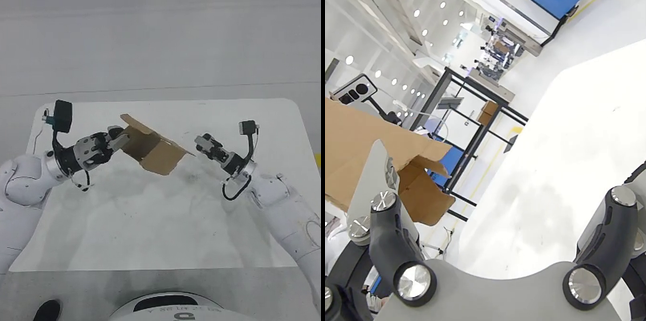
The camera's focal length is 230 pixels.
Operator: depth from camera for the point at (533, 179)
(in m) Digits only.
Robot: 0.472
Operator: depth from camera for the point at (630, 157)
(in m) Digits only.
Robot: 0.244
Operator: depth from camera for the point at (377, 222)
(in m) Digits only.
Robot: 0.088
Operator: depth from camera for the point at (604, 269)
(in m) Digits only.
Robot: 0.065
Operator: depth from camera for the point at (414, 283)
(in m) Digits only.
Robot: 0.066
Operator: depth from camera for the point at (632, 140)
(in m) Digits only.
Robot: 0.252
Operator: I want to know how far the point at (548, 26) is from the camera. (in m) Digits only.
Robot: 3.062
